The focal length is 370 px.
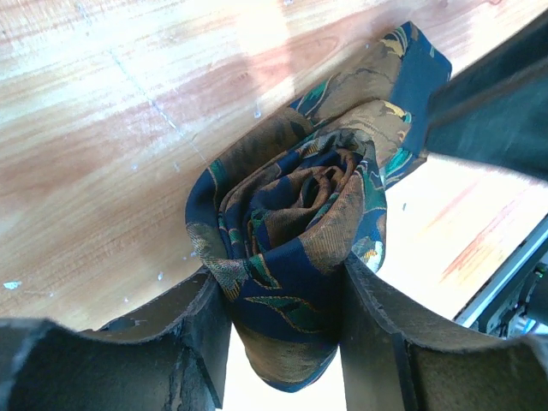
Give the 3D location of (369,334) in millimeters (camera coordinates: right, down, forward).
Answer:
(21, 28, 79)

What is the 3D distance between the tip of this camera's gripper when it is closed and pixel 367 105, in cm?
7.8

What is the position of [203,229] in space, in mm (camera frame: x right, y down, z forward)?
(-23, 8, 121)

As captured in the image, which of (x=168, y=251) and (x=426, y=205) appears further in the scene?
(x=426, y=205)

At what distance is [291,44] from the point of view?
153mm

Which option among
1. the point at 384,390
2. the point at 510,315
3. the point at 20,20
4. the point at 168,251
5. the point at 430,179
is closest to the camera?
the point at 384,390

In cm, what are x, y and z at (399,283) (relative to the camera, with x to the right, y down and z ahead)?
(8.8, 5.5, 25.7)

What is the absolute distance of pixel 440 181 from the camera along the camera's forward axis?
250mm

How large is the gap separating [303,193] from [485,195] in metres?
0.233

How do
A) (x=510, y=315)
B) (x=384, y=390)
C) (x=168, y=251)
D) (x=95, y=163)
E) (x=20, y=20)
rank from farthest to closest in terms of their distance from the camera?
(x=510, y=315) → (x=168, y=251) → (x=95, y=163) → (x=20, y=20) → (x=384, y=390)

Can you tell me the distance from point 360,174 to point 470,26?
0.537 feet

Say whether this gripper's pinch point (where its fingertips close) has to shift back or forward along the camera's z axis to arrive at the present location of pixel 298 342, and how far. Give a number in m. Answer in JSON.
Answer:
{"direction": "back", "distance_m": 0.033}

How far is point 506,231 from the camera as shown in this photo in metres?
0.348

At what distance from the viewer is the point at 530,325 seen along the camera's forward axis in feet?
1.394

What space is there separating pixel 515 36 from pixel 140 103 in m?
0.133

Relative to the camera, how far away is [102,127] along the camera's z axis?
121 millimetres

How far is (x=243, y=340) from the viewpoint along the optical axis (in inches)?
4.83

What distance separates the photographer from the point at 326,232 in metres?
0.108

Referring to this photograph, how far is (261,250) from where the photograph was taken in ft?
0.379

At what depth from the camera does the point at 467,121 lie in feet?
0.397

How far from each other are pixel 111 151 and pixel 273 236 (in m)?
0.061

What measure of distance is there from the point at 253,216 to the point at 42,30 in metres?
0.080

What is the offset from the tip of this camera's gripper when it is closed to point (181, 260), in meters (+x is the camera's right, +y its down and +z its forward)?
(-0.043, 0.004, 0.003)

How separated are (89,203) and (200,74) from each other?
0.194ft

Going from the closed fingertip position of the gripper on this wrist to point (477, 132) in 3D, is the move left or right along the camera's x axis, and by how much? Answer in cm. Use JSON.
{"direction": "right", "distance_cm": 6.4}

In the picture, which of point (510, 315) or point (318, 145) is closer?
point (318, 145)

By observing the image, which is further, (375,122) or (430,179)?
(430,179)
